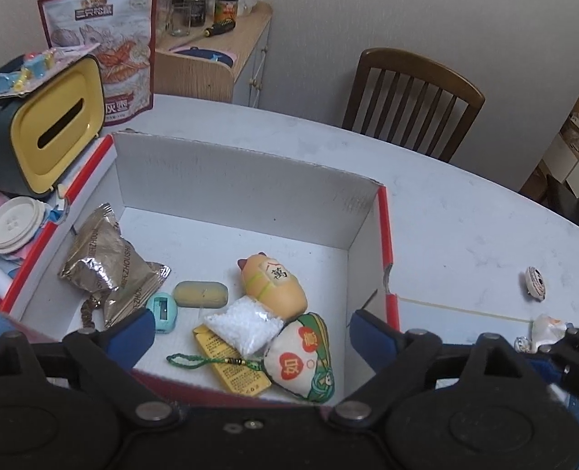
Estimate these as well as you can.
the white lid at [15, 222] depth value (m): 0.300
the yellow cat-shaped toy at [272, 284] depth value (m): 0.300
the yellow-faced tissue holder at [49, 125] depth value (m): 0.311
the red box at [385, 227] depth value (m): 0.293
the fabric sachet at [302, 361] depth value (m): 0.263
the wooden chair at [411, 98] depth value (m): 1.062
